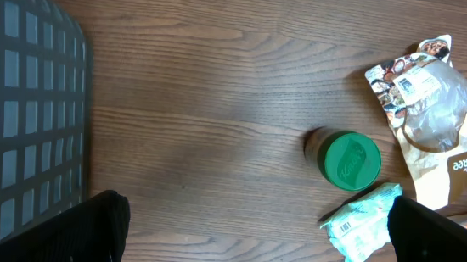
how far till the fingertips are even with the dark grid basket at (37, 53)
~14.8 cm
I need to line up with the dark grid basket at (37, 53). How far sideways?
left: 17.8 cm
